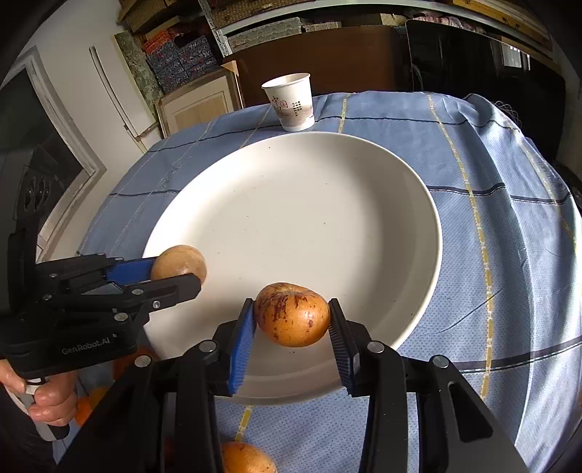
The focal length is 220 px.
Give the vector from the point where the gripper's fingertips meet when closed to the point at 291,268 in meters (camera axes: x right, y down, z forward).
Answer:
(-0.002, -0.021, 0.043)

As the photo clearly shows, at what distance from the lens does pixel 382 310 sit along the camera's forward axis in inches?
4.94

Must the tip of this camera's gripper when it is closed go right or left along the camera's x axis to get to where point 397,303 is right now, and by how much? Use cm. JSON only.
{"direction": "right", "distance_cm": 6.1}

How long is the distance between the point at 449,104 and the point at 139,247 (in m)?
0.560

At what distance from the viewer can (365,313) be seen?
0.134 metres

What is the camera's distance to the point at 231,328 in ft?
0.308

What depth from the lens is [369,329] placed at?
0.120 m

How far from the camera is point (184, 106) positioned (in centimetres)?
105.7

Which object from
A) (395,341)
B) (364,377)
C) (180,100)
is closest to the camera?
(364,377)

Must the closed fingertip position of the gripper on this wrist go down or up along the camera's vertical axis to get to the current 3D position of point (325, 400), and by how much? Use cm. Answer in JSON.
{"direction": "down", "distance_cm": 6.0}

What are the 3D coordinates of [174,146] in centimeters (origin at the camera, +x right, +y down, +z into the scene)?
(-28.7, -24.9, 45.2)

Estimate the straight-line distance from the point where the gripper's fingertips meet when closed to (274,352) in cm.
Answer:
3.4

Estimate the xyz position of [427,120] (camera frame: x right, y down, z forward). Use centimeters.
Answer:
(21.2, -20.0, 26.1)

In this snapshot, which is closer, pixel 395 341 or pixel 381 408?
pixel 381 408

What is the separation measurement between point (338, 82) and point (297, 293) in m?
1.142

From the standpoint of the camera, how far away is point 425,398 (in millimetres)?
56

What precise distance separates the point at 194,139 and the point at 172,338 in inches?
17.60

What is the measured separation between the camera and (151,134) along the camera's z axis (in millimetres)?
1183

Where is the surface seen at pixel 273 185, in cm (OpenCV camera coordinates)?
(-2.1, -6.8, 23.5)

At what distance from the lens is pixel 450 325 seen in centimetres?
11.9

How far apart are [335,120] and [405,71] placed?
84.5 centimetres

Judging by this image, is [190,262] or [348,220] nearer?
[190,262]

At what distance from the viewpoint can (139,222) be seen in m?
0.296

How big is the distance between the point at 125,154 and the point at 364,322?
5.162 ft

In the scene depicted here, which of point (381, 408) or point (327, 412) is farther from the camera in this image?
point (327, 412)

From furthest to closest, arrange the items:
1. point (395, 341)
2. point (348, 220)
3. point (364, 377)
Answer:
point (348, 220) > point (395, 341) > point (364, 377)

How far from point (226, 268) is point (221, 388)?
13.4cm
